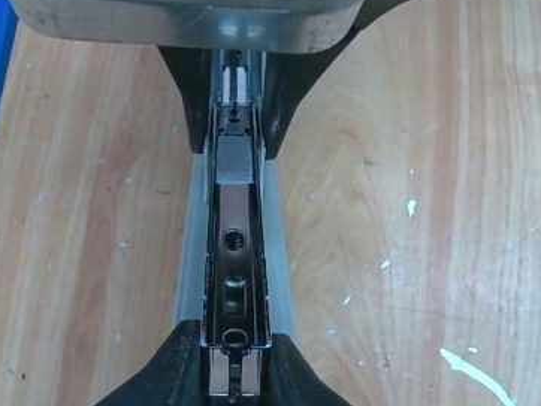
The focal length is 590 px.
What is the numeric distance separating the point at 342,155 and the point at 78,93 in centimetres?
12.6

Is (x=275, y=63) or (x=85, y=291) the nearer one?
(x=275, y=63)

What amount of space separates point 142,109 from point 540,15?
179mm

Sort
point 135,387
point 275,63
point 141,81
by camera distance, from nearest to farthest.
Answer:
1. point 135,387
2. point 275,63
3. point 141,81

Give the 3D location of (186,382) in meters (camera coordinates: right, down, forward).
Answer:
(-0.015, 0.032, 0.100)

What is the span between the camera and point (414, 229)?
9.35 inches

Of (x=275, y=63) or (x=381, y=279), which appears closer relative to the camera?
(x=275, y=63)

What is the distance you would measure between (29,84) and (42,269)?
0.304 ft

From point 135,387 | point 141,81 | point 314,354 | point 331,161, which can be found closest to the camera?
point 135,387

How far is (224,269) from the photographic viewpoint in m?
0.155

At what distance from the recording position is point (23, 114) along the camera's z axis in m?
0.272

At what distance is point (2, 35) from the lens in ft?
0.921

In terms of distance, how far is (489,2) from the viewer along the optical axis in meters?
0.274

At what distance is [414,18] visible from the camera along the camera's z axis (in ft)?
0.898

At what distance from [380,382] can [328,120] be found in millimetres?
112

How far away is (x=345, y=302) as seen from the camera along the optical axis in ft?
0.749

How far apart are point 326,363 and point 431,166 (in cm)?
9.2

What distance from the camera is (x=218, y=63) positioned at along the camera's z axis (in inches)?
8.39

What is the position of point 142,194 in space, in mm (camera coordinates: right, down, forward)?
(-55, -3, 252)

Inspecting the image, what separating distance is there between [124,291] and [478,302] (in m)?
0.140

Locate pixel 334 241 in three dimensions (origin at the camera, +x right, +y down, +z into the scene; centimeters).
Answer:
(2.5, 1.6, 23.8)

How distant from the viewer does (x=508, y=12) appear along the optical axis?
271mm

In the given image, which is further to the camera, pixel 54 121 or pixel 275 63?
pixel 54 121
